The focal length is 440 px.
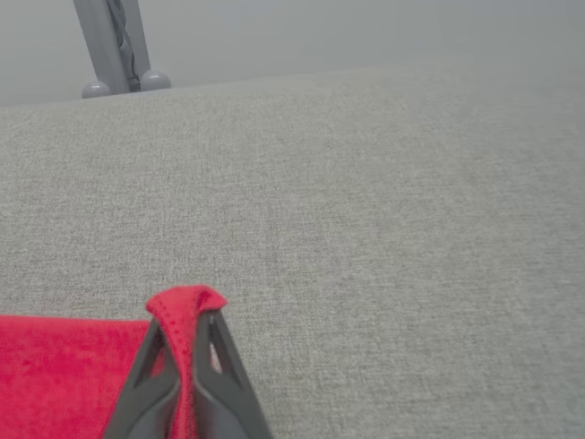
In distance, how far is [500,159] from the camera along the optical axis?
0.744 ft

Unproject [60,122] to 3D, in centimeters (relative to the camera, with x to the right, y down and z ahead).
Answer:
(-13.8, -6.1, 25.3)

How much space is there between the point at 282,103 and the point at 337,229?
11.3 cm

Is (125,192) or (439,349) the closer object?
(439,349)

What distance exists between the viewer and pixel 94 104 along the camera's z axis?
0.277 m

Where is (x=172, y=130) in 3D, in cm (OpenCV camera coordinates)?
(-6.5, -4.9, 24.1)

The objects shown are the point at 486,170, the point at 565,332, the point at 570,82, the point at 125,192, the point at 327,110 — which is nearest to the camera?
the point at 565,332

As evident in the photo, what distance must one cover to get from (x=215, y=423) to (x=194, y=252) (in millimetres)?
106

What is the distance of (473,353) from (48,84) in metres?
0.567

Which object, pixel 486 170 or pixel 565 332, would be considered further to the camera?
pixel 486 170

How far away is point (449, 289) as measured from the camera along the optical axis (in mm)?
165

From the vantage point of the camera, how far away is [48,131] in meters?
0.244

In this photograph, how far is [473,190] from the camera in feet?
0.678

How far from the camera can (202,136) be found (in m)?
0.236

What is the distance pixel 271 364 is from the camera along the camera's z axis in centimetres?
13.5

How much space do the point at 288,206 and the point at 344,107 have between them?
3.75 inches

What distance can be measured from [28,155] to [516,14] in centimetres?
55.9

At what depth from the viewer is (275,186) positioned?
20.2 centimetres

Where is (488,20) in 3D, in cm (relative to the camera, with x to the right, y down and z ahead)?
(21.1, -21.9, 58.5)

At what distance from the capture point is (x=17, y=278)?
151mm

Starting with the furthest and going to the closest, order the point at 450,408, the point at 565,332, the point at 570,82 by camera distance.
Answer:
the point at 570,82 → the point at 565,332 → the point at 450,408

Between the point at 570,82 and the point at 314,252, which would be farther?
the point at 570,82

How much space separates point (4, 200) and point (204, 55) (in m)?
0.414
